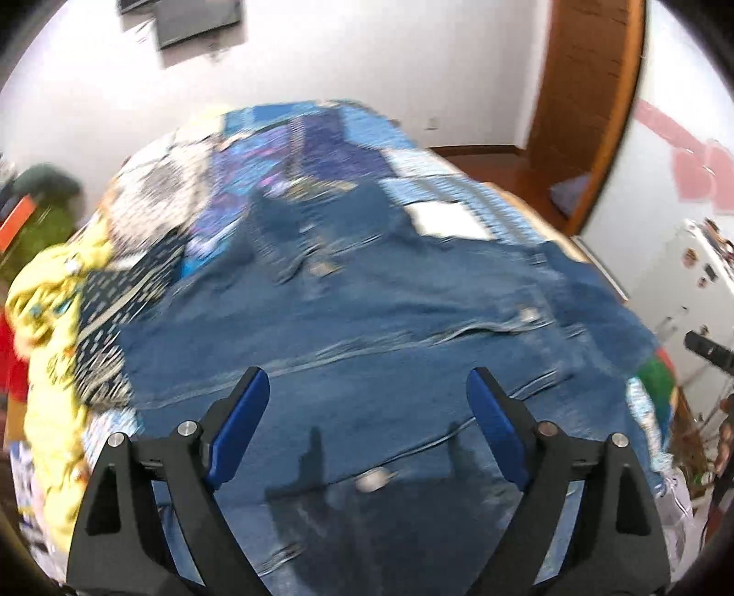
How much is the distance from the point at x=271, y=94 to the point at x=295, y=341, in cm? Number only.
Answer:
134.4
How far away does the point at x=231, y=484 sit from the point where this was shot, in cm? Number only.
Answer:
16.0
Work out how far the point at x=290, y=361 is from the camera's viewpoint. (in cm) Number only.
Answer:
22.4
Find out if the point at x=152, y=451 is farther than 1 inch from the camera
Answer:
yes
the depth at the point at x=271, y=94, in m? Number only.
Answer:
1.039
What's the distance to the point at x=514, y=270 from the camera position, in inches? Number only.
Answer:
11.6
